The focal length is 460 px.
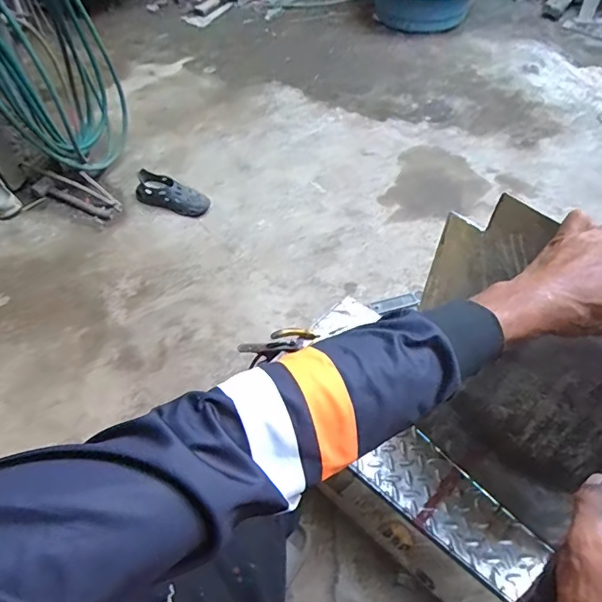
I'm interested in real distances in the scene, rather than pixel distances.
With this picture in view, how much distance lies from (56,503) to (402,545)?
3.121 ft

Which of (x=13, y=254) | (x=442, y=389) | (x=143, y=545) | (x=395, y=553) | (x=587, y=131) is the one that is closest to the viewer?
(x=143, y=545)

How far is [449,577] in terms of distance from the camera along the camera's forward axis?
0.926 meters

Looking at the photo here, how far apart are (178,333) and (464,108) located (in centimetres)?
159.0

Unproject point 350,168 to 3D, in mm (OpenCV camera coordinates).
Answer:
(191, -510, 1837)

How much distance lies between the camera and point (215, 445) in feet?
0.846

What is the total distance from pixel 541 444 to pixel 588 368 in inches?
6.29

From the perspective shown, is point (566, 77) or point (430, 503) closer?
point (430, 503)

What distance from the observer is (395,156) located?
1.908 m

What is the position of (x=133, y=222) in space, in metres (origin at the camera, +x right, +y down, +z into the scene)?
(-0.580, -0.267, 1.632)

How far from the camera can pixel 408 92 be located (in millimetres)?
2168

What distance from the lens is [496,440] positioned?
0.675m

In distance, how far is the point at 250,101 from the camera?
2194 millimetres

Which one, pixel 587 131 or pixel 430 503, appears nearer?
pixel 430 503

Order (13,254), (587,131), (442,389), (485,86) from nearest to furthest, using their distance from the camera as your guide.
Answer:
(442,389)
(13,254)
(587,131)
(485,86)

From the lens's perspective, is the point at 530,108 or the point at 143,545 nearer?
the point at 143,545

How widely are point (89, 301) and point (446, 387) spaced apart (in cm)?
130.9

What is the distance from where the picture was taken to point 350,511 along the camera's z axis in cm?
103.3

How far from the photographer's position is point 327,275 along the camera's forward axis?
1507mm

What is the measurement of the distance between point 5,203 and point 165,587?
144.6 cm

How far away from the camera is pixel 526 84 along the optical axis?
86.63 inches

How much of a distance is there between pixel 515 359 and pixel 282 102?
75.94 inches

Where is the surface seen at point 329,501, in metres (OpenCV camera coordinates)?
(0.065, 0.466, 1.047)
